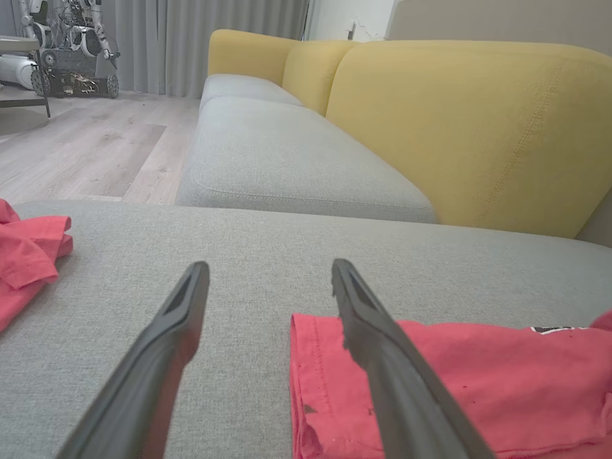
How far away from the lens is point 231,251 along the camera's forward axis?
0.326m

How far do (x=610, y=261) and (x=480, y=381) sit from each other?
19.13 inches

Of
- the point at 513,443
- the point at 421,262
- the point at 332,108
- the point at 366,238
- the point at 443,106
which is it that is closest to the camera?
the point at 513,443

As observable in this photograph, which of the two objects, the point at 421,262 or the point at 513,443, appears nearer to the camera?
the point at 513,443

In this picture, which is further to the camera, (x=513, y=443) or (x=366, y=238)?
(x=366, y=238)

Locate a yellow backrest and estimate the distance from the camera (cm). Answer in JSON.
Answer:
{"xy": [485, 127], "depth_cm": 67.9}

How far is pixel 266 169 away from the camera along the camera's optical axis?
0.643 meters

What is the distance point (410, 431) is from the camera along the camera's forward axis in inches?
2.26

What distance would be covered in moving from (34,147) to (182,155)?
726 mm

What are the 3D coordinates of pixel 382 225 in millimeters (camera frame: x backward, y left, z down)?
(-471, -111, -5)

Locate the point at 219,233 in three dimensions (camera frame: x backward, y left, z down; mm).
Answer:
(-357, 101, 5)

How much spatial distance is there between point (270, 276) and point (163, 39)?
3687mm

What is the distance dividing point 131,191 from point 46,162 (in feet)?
1.633

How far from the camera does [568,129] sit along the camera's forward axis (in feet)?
1.990

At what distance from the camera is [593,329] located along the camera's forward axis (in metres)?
0.274

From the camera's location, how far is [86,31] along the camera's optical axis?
8.227 ft

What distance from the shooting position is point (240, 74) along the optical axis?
2.648 m

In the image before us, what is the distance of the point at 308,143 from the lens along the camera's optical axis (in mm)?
839
